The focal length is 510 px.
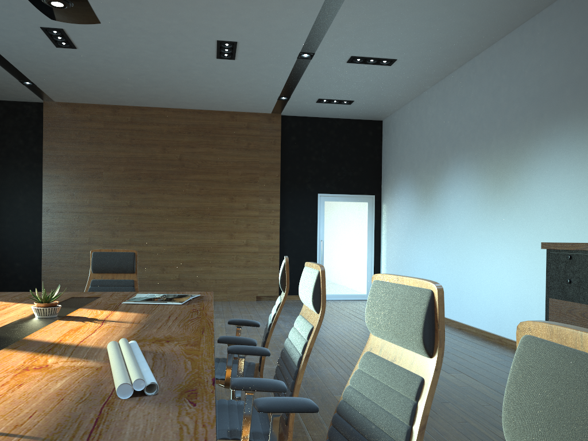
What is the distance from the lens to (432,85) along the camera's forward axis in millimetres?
8100

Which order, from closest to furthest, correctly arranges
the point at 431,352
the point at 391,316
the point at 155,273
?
the point at 431,352, the point at 391,316, the point at 155,273

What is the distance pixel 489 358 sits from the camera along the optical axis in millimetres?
5367

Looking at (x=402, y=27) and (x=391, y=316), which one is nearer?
(x=391, y=316)

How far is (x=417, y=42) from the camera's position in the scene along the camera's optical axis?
6.36m

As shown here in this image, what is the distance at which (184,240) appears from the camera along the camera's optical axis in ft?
32.2

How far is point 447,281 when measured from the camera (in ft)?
24.8

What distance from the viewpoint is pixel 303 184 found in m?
10.3

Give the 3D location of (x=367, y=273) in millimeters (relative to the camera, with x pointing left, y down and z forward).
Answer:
(-1525, 600, 10514)

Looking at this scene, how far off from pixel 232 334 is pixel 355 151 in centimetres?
538

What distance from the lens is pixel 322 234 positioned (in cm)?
1035

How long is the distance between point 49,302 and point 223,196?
731 cm

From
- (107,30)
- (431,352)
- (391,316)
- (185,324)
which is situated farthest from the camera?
(107,30)

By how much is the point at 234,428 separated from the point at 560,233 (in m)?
4.26

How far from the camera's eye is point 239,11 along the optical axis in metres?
5.56

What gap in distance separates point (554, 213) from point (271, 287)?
5910 millimetres

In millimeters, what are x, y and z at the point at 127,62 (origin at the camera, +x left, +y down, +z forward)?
(2380, -2584, 7256)

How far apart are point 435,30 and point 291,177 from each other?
473 centimetres

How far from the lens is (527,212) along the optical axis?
565cm

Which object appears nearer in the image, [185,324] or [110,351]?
[110,351]

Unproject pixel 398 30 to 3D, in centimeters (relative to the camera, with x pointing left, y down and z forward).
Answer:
(-123, -252, 600)

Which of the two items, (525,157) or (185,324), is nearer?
(185,324)

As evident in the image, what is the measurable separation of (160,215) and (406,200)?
15.2 feet
